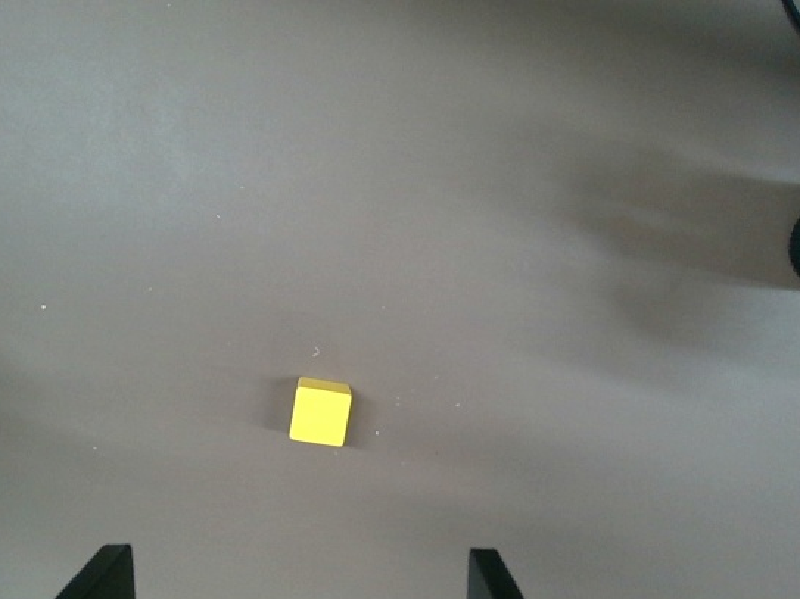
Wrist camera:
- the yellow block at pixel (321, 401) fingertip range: 14 inches
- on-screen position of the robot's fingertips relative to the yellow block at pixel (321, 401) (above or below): below
